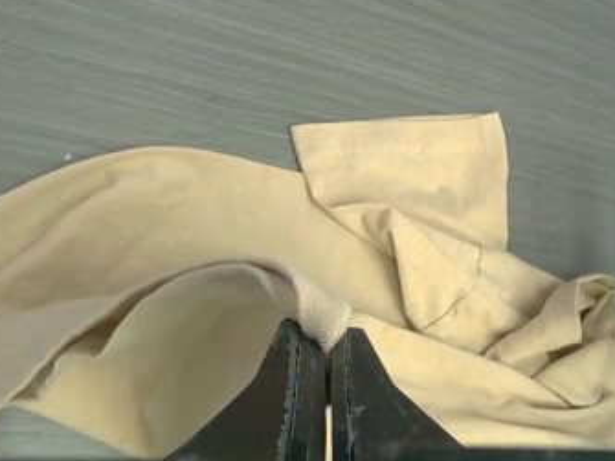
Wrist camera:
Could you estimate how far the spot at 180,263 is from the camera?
0.432 metres
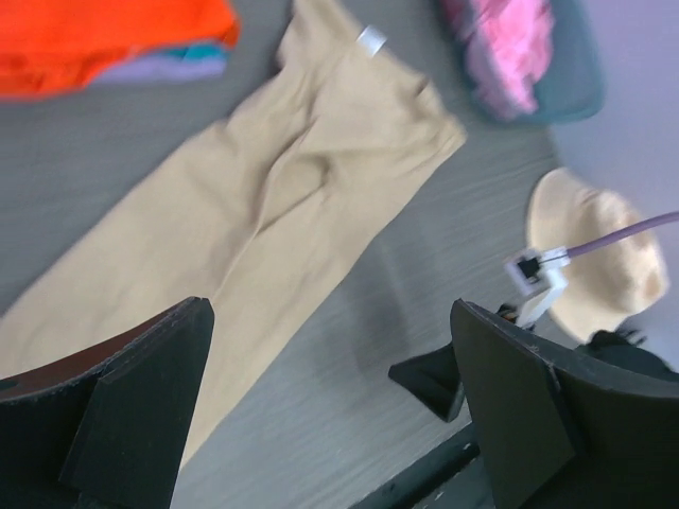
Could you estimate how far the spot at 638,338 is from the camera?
0.716 metres
